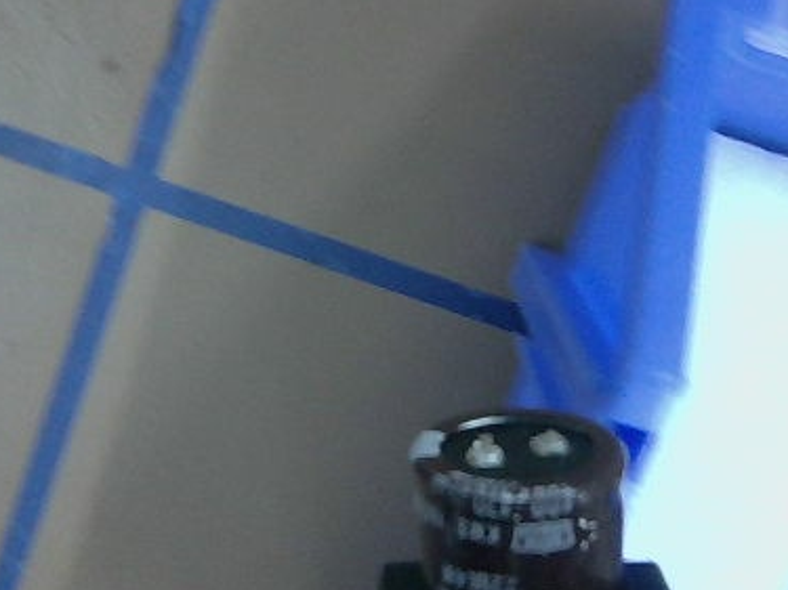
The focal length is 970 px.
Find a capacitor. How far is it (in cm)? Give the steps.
Pixel: (517, 483)
Opposite edges: (429, 587), (618, 587)
Apparent size = 618 - 429 = 189 px
True size: about 2.7 cm
Depth = focal length * true size / apparent size = 970 * 2.7 / 189 = 13.9 cm
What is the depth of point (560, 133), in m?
0.30
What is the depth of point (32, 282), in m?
0.31
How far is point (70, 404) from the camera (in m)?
0.32
